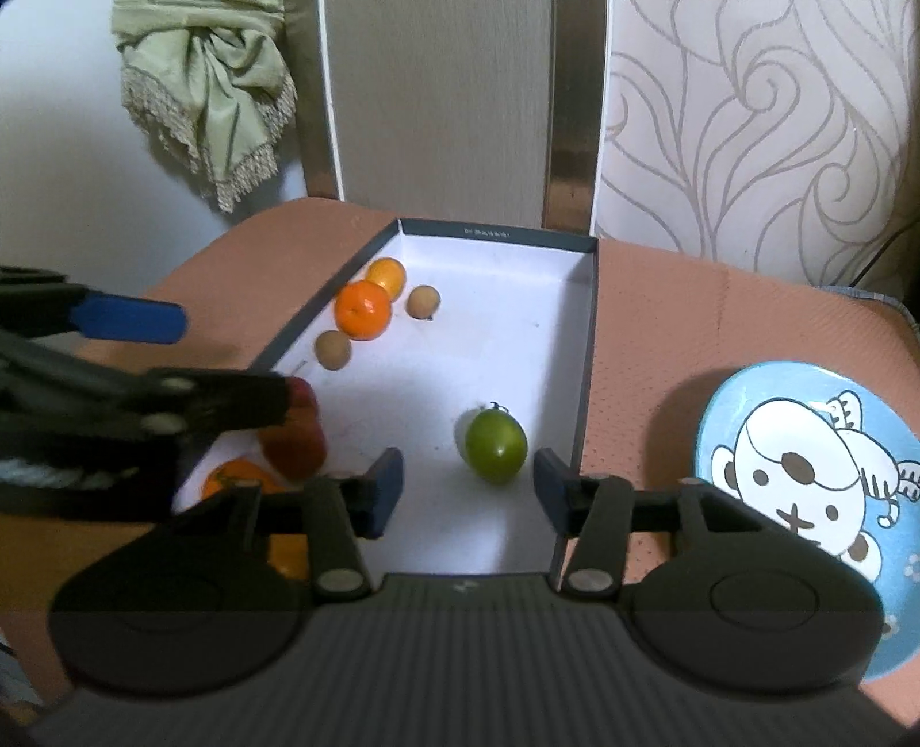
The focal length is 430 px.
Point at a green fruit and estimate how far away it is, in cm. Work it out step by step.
Pixel: (496, 439)
Endpoints: (472, 420), (518, 471)
Size in pixels = sqrt((518 - 472)^2 + (471 - 420)^2) = 69 px
Physical size ≈ 3.2 cm
Depth = focal length * physical size / size in pixels = 430 * 3.2 / 69 = 19.9 cm
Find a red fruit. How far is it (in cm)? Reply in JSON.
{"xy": [295, 450], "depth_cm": 18.7}
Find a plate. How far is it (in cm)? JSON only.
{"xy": [800, 442], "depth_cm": 20.1}
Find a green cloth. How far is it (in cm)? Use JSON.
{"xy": [206, 79], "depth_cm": 35.6}
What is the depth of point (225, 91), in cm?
38.3
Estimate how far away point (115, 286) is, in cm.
45.4
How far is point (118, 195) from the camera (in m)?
0.413
